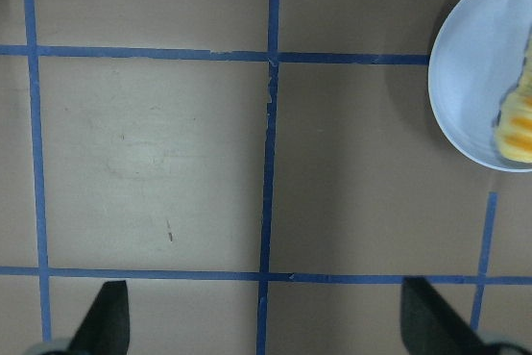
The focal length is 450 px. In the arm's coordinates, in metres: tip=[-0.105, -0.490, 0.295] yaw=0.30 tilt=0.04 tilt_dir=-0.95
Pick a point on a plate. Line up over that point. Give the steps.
Plate: at (474, 79)
Where the gripper would land: (238, 140)
Error right in the image ~ 0.239 m
Error up in the image ~ 0.058 m
Image right, in the arm's axes = (cos(yaw), sin(yaw)) = (cos(0.30), sin(0.30)) = (0.955, 0.296)
Image up, in the arm's axes = (-sin(yaw), cos(yaw)) = (-0.296, 0.955)
Move = error right * image right + error up * image up = 0.239 * (0.955, 0.296) + 0.058 * (-0.296, 0.955) = (0.211, 0.126) m
Goal = tip + move = (-0.105, -0.490) + (0.211, 0.126) = (0.106, -0.364) m
Distance to move = sqrt(0.211**2 + 0.126**2) = 0.246 m
Lined up before the move (within 0.02 m)? 0.246 >= 0.02, so no
